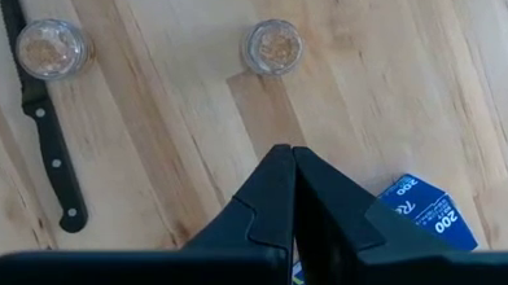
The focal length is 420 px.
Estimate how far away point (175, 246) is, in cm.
34.3
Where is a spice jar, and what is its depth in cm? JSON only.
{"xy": [53, 45], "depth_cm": 26.1}
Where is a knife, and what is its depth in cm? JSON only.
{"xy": [35, 102], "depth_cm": 31.0}
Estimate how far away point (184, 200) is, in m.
0.34
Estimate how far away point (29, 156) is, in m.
0.32
